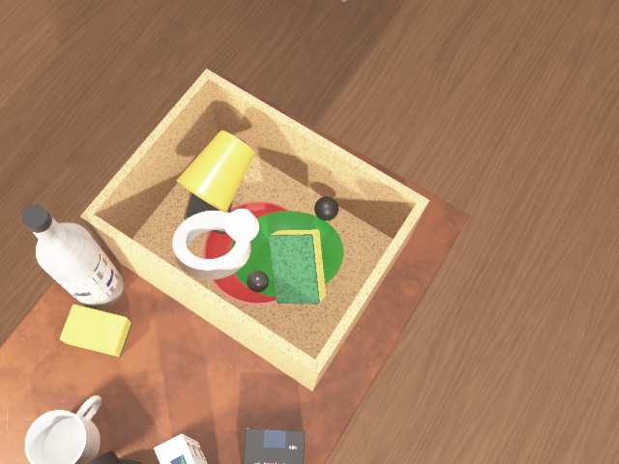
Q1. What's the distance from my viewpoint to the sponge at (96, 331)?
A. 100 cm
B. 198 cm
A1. A.

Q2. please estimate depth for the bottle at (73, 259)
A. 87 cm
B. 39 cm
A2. A.

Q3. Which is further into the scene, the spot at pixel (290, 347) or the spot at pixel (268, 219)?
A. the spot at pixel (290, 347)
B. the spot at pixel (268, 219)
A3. B.

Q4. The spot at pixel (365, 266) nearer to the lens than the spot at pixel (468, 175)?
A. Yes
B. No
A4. A.

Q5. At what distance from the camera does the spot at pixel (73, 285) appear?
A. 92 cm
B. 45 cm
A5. A.

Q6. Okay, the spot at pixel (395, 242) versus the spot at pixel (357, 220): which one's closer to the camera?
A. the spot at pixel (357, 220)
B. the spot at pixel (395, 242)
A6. B.

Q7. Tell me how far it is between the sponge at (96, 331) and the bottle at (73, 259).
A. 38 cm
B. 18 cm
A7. B.

